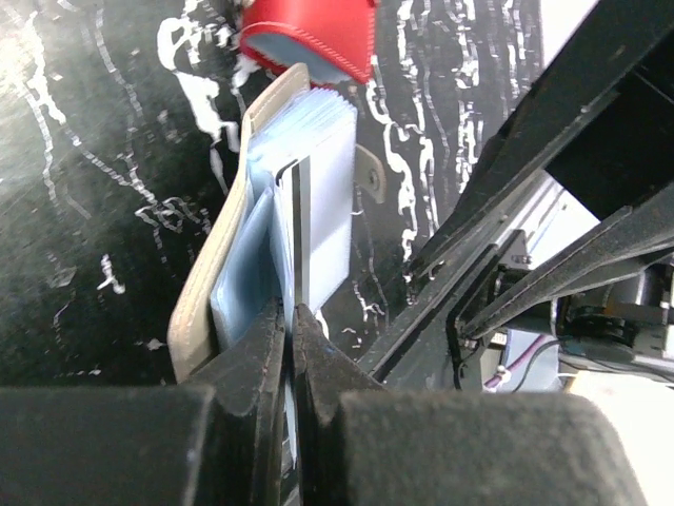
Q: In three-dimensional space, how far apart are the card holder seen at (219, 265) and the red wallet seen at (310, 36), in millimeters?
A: They're about 130 mm apart.
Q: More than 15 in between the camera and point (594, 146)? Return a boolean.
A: False
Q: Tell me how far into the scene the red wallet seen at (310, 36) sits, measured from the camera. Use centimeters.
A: Its depth is about 19.7 cm.
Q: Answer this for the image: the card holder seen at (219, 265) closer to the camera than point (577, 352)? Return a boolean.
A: True
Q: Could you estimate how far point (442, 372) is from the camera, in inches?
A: Point (442, 372) sits about 16.2 in away.
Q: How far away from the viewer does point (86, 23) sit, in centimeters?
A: I'd estimate 15.3 cm.
